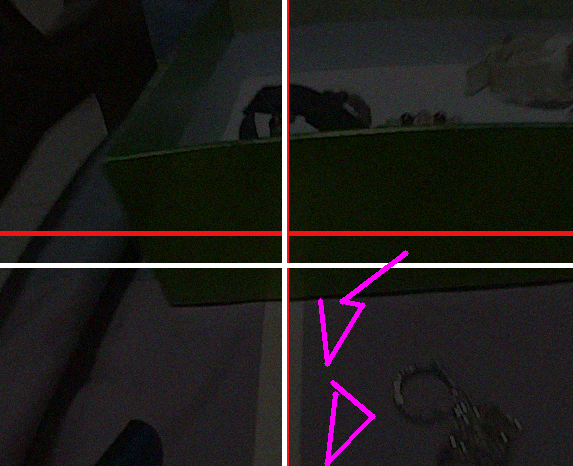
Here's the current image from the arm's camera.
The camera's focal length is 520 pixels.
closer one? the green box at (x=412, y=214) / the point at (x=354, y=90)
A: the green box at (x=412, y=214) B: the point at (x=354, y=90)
A
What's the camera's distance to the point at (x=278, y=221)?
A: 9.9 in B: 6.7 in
B
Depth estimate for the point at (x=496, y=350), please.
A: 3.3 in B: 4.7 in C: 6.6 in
C
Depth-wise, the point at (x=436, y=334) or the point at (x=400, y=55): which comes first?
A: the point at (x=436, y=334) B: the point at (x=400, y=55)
A
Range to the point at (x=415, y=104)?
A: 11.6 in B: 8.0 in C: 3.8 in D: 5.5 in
A
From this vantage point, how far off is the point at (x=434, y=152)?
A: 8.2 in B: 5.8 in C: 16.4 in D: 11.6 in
B
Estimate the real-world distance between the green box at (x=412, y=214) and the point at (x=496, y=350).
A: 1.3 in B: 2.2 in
B
